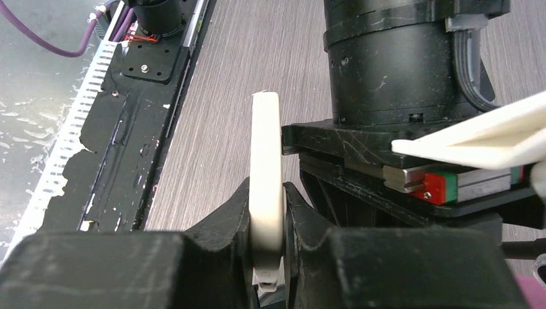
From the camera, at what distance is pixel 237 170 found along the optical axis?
1.188 ft

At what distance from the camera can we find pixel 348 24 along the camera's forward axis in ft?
0.332

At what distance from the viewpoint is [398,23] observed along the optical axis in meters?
0.092

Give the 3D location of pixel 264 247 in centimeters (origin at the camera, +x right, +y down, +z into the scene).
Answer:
(-0.4, 3.2, 9.7)

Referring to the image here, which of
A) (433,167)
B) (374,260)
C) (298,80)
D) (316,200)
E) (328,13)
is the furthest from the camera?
(298,80)

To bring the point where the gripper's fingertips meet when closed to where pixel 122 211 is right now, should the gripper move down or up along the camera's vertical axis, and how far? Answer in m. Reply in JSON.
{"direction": "down", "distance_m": 0.051}

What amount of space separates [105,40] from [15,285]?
1.582 ft

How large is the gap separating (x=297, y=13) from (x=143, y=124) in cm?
29.9

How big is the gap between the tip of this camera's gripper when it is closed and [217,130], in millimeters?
246

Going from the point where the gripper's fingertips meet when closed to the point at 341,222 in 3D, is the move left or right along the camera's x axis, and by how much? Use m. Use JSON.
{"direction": "right", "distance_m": 0.040}

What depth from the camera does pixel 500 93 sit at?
0.432 m

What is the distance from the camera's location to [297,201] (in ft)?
0.363

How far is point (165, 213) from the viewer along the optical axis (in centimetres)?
33.8

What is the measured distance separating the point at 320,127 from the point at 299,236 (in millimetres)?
53

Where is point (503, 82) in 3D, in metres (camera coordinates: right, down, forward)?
(0.366, -0.117, 0.440)

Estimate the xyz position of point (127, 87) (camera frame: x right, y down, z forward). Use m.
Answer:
(-0.206, -0.096, 0.388)

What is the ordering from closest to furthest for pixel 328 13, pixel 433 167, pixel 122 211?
1. pixel 433 167
2. pixel 328 13
3. pixel 122 211

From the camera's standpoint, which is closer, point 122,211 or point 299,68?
point 122,211

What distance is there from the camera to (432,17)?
0.291ft

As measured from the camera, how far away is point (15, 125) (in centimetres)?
35.8

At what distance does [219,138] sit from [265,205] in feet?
0.951

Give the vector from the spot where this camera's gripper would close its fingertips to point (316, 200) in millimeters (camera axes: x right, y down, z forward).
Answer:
(28, 10, 18)

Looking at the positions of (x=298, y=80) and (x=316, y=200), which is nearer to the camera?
(x=316, y=200)

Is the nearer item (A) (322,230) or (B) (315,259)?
(B) (315,259)

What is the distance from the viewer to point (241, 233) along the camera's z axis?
8.3 cm

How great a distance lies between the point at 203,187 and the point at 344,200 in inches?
9.48

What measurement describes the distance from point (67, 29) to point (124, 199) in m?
0.284
